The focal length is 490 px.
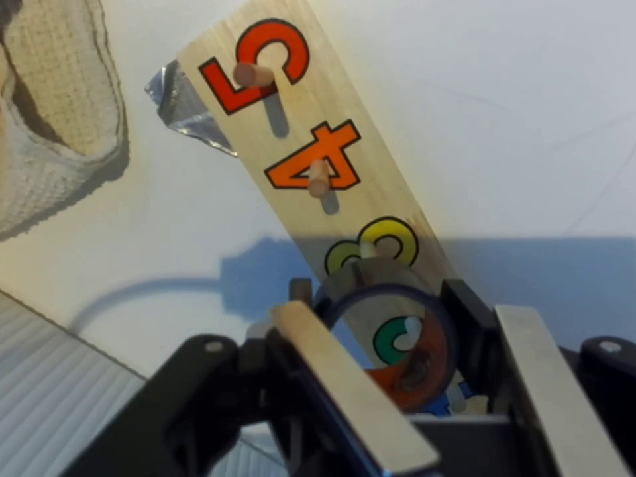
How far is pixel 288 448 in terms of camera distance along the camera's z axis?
0.365 ft

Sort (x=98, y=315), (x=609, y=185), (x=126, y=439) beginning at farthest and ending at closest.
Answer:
1. (x=98, y=315)
2. (x=609, y=185)
3. (x=126, y=439)

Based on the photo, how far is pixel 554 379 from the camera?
0.10 m

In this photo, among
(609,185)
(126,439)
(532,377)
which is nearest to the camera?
(126,439)

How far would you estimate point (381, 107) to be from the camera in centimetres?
20.1

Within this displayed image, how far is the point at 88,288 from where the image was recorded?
0.23 meters

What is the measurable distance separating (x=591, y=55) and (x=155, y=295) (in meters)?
0.21

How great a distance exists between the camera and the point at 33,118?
200 millimetres

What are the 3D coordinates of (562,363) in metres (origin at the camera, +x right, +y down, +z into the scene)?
(0.052, 0.027, 0.108)

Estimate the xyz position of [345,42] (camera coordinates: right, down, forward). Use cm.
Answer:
(1.1, -7.7, 19.3)

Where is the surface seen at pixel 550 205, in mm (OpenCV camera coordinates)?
(98, -14, 211)

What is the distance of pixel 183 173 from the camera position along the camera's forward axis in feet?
0.70

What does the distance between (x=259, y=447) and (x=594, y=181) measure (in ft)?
0.67

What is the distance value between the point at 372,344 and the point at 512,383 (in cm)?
11.1

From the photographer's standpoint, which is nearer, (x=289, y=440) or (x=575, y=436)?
(x=575, y=436)

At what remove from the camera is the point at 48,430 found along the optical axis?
0.18m

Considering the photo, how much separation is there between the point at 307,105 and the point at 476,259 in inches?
3.99

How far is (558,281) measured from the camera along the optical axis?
0.730ft

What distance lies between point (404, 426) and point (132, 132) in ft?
0.58

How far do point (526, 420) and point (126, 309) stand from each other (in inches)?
7.73

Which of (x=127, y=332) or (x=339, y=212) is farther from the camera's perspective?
(x=127, y=332)

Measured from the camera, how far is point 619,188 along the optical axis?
208 mm

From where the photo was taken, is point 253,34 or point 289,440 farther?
point 253,34
